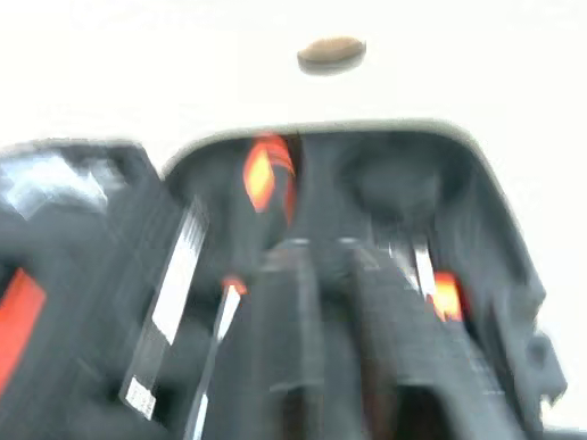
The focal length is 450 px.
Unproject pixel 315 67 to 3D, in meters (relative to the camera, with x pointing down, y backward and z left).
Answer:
(-0.105, -0.312, -0.015)

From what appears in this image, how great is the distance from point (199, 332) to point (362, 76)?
0.212m

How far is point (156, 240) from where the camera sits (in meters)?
0.177

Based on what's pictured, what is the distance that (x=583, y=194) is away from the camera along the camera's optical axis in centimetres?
19.2

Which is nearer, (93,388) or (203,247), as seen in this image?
(93,388)

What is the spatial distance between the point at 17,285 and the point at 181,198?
72mm

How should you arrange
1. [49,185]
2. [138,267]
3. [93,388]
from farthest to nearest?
[49,185] > [138,267] > [93,388]

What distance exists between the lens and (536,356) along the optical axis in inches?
4.72

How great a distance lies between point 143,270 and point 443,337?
0.118m

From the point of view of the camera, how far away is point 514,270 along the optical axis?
144 mm

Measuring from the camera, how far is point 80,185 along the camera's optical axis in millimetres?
213

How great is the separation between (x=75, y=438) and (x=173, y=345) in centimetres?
3.7

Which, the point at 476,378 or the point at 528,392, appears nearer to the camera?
the point at 476,378

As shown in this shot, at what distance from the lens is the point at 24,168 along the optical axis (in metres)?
0.224

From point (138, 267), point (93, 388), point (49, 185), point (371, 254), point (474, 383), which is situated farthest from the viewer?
point (49, 185)

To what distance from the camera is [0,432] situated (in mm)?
124

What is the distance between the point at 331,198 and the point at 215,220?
48 mm

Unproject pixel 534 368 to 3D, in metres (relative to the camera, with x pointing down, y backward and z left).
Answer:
(0.039, -0.118, -0.063)

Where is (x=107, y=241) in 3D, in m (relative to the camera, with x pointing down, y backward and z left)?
(0.008, -0.175, 0.073)

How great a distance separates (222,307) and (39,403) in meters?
0.060

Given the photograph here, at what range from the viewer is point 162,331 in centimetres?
14.7

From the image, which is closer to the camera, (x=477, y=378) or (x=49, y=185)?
(x=477, y=378)

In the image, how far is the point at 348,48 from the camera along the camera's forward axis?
1.065ft
